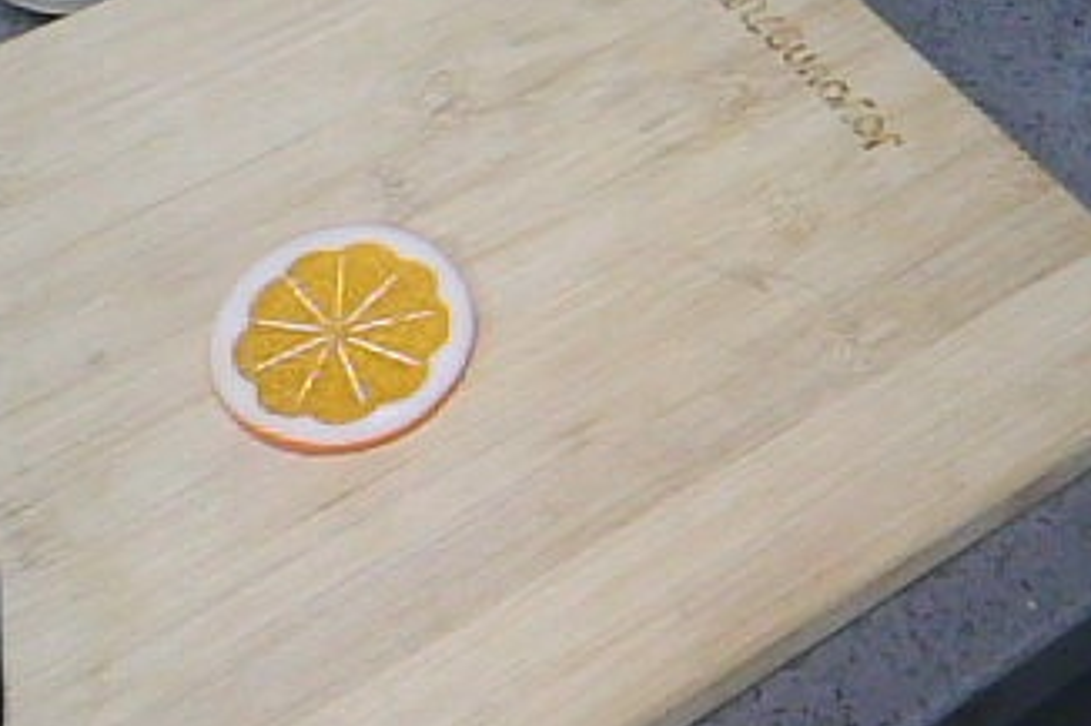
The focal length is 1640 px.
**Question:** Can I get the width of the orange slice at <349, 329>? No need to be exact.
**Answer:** 56 mm

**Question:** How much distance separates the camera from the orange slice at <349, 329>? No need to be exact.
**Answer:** 354 mm

